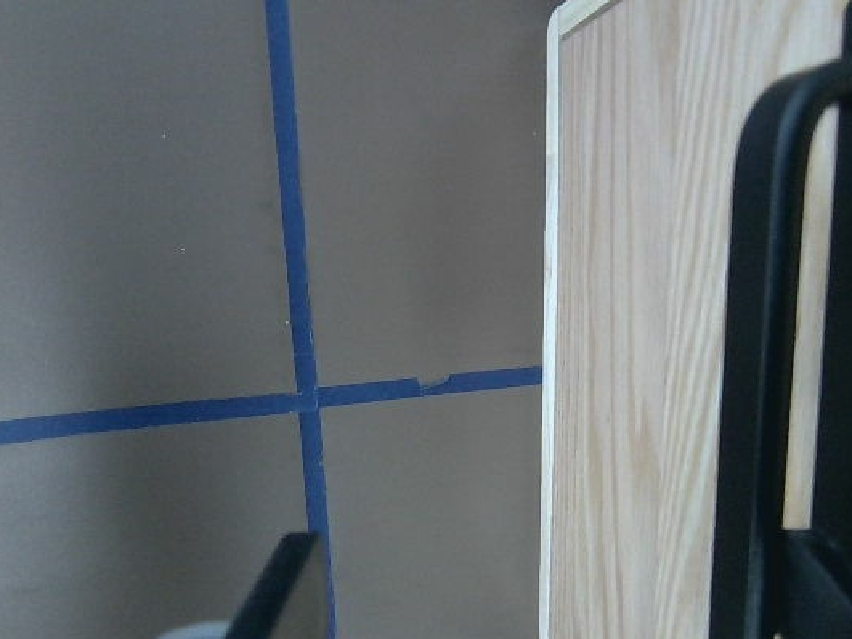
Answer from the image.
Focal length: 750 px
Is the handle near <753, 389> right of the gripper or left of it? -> Pretty sure it's right.
